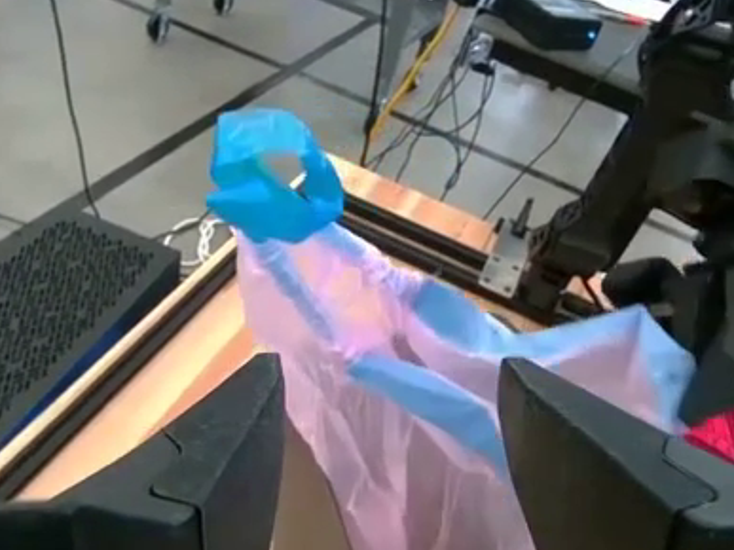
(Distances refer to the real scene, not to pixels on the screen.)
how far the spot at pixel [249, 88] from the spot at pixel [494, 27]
Close to 1.998 meters.
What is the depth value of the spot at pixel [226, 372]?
I'd estimate 0.670 meters.
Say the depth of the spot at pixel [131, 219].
About 1.983 meters from the camera.
